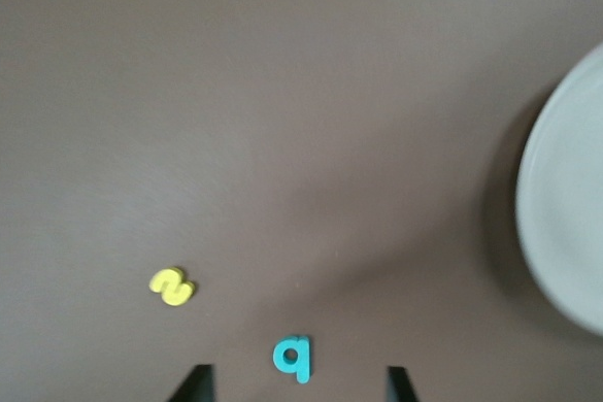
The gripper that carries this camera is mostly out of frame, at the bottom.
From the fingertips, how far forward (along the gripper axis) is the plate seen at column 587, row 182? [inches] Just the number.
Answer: 4
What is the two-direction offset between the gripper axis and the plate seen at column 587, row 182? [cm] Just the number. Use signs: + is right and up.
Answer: (18, 8)
